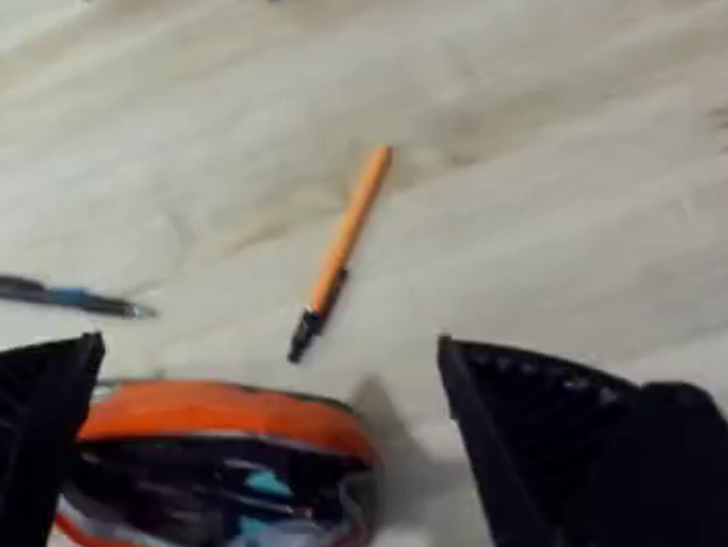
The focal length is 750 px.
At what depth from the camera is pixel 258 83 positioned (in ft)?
1.678

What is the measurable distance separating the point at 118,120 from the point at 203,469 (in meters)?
0.265

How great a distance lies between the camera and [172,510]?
0.396 meters

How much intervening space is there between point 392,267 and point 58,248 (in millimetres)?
234

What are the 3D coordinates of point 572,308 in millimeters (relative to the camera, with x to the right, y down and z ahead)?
(114, 20, 438)

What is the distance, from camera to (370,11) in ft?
1.677

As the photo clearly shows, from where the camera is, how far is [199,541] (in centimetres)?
38.1

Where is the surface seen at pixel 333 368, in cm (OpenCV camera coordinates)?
(-1.9, 5.7, 45.1)

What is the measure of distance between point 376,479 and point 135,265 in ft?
0.694

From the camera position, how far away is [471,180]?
18.40 inches

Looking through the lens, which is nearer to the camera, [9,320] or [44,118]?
[9,320]

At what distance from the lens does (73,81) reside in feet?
1.776

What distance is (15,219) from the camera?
1.701ft

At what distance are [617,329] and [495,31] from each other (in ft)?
0.654

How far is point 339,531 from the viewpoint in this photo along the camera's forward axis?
0.371 m

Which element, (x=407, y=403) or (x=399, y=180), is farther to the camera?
(x=399, y=180)

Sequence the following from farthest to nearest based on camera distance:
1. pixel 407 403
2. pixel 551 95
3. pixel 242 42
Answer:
pixel 242 42 > pixel 551 95 > pixel 407 403

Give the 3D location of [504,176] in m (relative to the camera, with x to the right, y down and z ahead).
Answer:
(0.082, -0.058, 0.465)

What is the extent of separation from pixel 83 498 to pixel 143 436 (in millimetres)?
47

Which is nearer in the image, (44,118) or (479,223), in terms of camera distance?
(479,223)

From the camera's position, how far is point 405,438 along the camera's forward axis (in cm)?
43.3

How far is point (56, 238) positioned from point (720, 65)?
16.88 inches

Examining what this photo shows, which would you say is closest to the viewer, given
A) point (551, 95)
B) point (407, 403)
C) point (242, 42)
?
point (407, 403)
